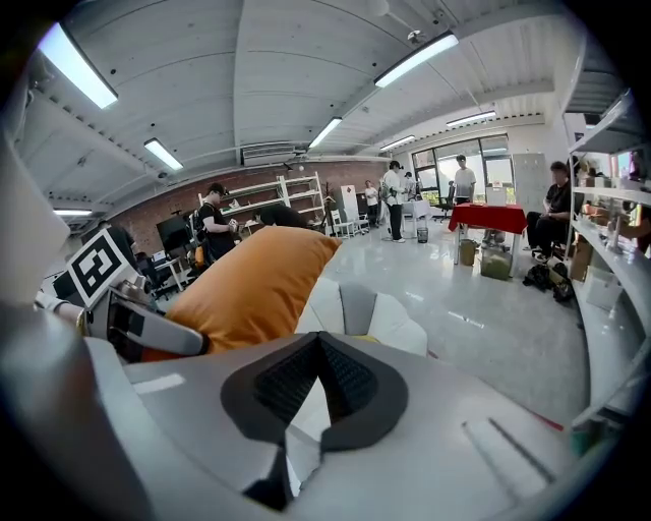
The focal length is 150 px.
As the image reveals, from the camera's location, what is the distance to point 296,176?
13.127ft

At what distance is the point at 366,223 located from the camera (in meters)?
4.599

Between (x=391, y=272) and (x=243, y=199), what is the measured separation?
3.833 metres

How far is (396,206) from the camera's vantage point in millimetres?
2809

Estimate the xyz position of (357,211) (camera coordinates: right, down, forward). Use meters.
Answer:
(1.074, -1.433, 4.628)

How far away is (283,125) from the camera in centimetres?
252.4

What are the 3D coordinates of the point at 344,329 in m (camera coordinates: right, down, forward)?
(0.126, 0.433, 0.863)

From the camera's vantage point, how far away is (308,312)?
800 mm

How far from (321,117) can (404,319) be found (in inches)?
145.10

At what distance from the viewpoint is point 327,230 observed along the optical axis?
4281 mm

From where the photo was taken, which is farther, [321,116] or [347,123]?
[347,123]

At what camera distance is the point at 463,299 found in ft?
3.570

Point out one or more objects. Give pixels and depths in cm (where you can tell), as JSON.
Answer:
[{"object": "seat", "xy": [381, 316], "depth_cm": 80.7}, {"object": "pillow", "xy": [249, 290]}]

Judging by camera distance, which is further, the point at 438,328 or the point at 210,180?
the point at 210,180

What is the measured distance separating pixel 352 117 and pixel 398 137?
200.7 centimetres

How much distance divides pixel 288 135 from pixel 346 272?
3353 mm

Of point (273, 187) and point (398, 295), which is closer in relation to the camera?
point (398, 295)

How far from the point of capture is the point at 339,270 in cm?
238.8
